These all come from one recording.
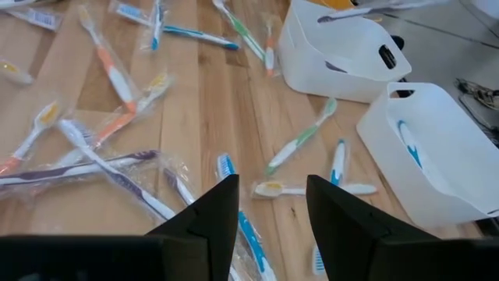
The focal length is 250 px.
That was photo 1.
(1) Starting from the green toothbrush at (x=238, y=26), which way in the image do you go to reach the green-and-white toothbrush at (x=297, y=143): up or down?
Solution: down
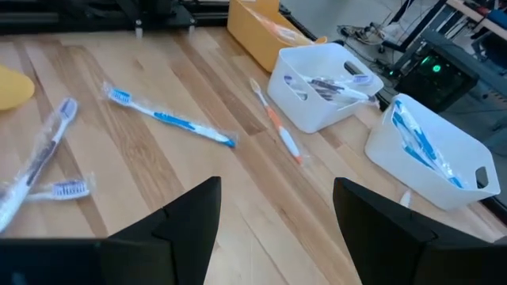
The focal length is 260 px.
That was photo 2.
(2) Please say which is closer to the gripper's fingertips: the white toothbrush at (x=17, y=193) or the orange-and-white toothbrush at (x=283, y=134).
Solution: white toothbrush
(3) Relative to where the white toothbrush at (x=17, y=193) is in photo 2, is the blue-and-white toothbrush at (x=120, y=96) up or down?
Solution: up
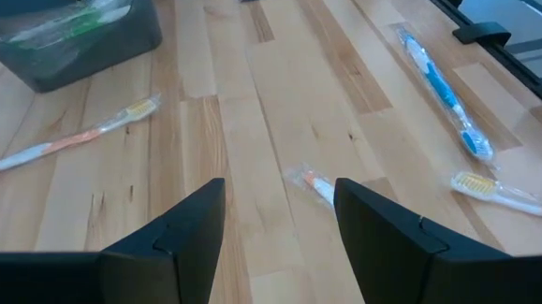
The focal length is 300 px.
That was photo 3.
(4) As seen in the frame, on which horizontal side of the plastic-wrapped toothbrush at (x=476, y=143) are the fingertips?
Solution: left
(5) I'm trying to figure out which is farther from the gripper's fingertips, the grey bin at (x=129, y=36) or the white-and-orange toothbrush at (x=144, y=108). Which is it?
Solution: grey bin
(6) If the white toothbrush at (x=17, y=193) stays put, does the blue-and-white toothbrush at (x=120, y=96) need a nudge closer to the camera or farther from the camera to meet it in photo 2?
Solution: closer
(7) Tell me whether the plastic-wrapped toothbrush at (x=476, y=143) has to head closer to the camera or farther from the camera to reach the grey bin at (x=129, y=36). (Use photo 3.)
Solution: farther
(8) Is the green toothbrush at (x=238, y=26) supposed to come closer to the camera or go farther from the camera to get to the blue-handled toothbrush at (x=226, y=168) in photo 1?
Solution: closer
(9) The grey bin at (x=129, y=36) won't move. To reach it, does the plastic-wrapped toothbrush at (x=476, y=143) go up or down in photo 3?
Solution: up
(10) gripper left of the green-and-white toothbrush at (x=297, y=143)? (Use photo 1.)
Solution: yes
